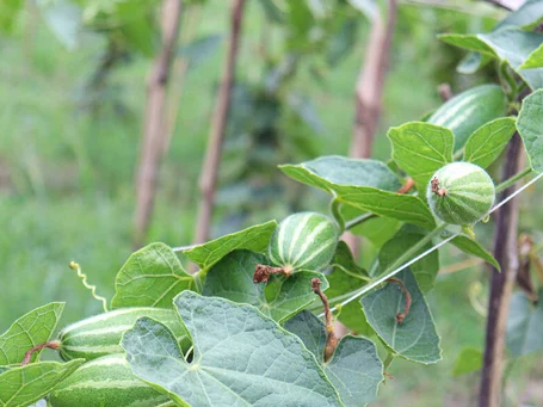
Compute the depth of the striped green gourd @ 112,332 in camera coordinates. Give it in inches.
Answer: Roughly 26.1 in from the viewpoint.
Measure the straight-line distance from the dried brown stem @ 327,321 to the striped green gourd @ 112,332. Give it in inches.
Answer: It comes to 5.0 in.
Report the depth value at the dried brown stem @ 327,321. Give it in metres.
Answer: 0.682 m or so.
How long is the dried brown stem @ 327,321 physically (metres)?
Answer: Approximately 0.048 m.
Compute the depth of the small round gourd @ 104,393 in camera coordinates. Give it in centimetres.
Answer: It's 63.1 cm away.
